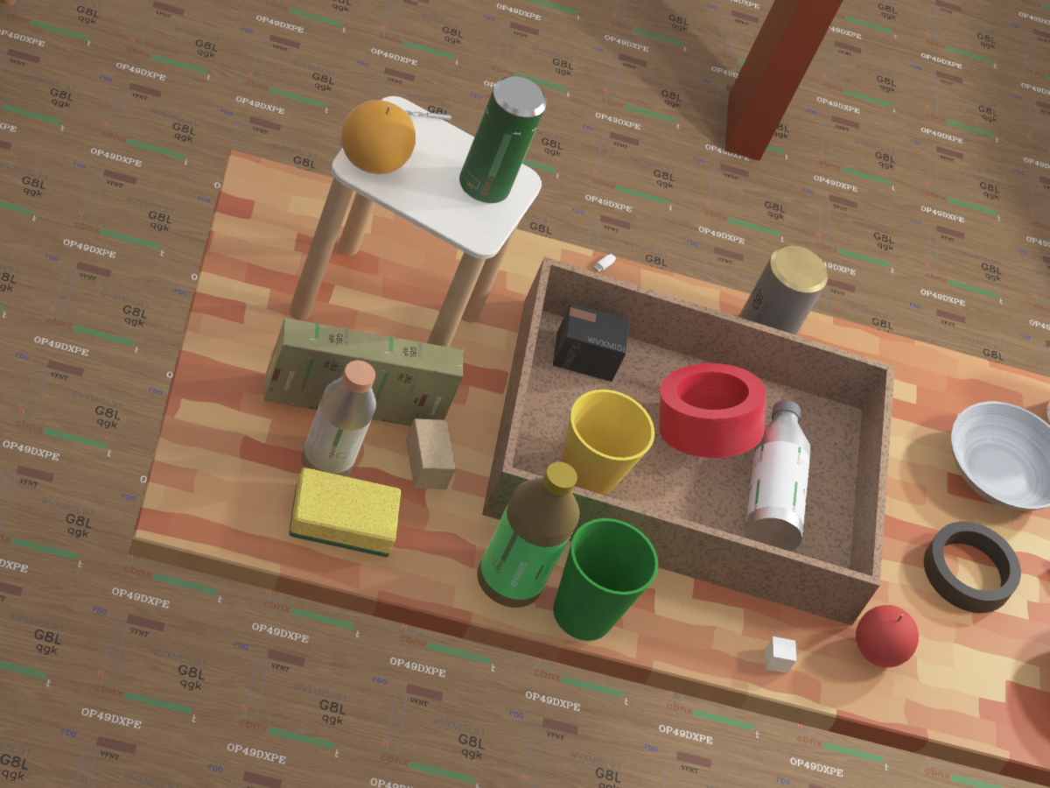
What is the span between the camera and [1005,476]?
2.87m

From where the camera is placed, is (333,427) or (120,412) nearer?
(333,427)

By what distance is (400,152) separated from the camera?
2532 mm

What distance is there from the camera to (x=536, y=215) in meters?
4.09

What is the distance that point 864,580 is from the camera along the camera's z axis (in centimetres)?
262.5

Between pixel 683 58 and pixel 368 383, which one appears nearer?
pixel 368 383

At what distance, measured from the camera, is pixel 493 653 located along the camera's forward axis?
355.8 cm

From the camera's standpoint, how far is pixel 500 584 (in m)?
2.55

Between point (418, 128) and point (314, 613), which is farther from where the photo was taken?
point (314, 613)

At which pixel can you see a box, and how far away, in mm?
(591, 342), 2747 mm

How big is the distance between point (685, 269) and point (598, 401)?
4.805ft

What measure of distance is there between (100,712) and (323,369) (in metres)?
0.91

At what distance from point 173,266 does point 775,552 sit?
1.47 meters

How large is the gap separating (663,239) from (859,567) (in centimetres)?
151.9

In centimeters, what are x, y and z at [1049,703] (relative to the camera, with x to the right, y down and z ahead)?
(54.1, 31.9, 269.4)

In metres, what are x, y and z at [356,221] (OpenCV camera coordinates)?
(-0.178, -0.183, 2.756)

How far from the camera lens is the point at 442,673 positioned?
3.51 metres

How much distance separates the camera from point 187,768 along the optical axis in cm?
331.4
